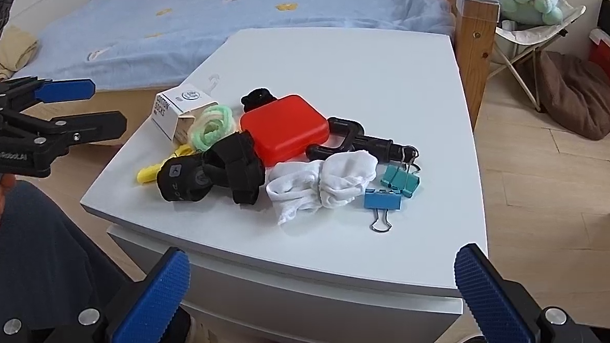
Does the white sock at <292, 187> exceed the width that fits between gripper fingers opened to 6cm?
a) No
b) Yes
a
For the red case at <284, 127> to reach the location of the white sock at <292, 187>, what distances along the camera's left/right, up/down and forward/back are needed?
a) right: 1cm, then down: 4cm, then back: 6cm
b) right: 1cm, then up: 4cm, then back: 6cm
a
